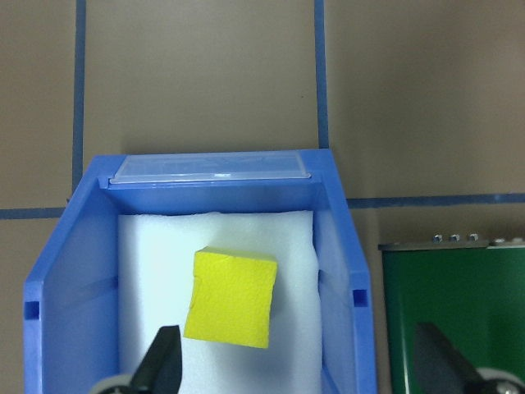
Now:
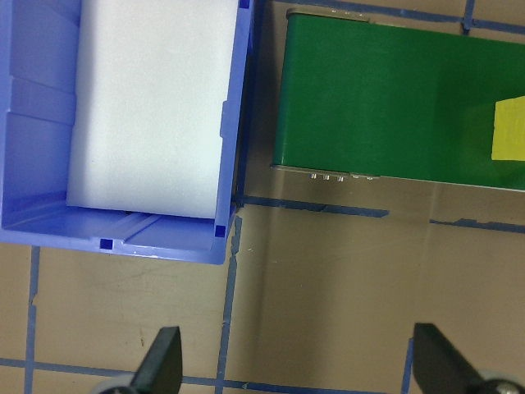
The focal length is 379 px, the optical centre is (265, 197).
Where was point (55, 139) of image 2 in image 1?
out of view
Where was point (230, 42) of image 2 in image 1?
[307, 279]
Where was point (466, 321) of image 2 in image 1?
out of view
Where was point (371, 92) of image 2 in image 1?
[510, 335]
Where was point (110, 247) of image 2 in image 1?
out of view
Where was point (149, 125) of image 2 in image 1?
out of view
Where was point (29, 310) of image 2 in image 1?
out of view
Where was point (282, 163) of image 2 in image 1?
out of view
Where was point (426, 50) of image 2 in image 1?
out of view
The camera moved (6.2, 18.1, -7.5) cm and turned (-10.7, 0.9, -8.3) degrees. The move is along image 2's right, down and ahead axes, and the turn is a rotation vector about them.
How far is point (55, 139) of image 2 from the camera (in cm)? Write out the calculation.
Same point in image 1: out of view, so can't triangulate
Estimated depth: about 38.6 cm
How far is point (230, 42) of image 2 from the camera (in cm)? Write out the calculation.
Same point in image 1: (307, 279)
Lens distortion: small
Corrected for the turn = (307, 279) rotated by (10.7, -0.9, 8.3) degrees = (293, 212)
Disparity in y = 212 - 42 = 170 px
Pixels from centre = 212 - 197 = 15 px
Depth = (focal length * move down - pixels from centre * move ahead) / disparity = (379 * 18.1 - 15 * (-7.5)) / 170 = (6859.9 - (-112.5)) / 170 = 6972.4 / 170 = 41.0 cm
